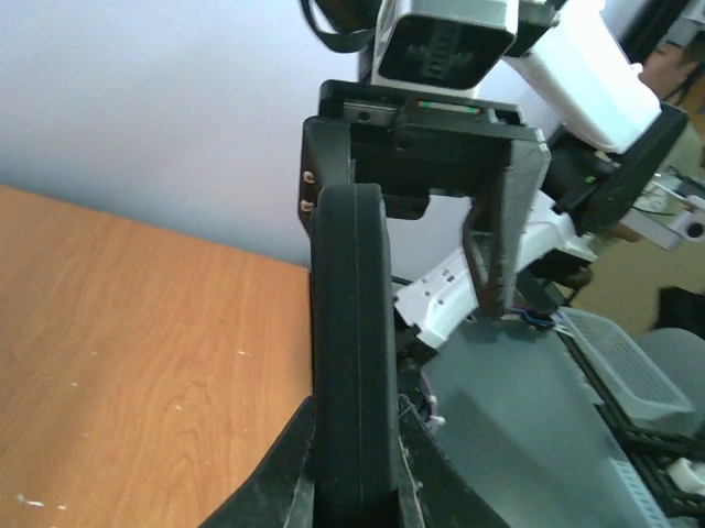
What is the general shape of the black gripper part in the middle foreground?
Long and narrow, like a bar
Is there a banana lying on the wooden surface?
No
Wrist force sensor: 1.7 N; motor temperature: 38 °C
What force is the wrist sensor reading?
The wrist force sensor is reading 1.7 N.
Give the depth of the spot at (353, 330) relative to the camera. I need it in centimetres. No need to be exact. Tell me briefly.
It's 7 cm away.
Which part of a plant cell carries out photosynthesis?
The chloroplast
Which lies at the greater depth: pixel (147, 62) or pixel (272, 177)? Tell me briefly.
Pixel (272, 177).
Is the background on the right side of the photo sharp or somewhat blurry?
Somewhat blurry
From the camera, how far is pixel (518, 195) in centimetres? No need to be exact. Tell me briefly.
I'd say 19 cm.
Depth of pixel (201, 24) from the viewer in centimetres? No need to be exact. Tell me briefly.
Close to 57 cm.
